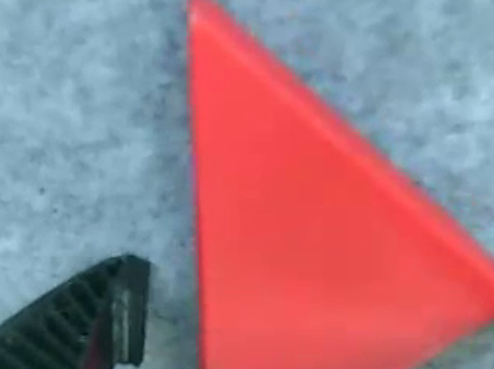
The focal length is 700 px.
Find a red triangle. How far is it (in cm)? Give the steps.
Position in the image: (337, 278)
Edges: (197, 240), (462, 231)
Size in pixels = √((462 - 197)² + (240 - 231)²) = 265 px
True size ≈ 3.8 cm
Depth = focal length · true size / size in pixels = 700 · 3.8 / 265 = 10.0 cm
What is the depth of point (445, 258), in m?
0.099
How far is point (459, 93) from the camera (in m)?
0.095
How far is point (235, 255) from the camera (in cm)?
10.0
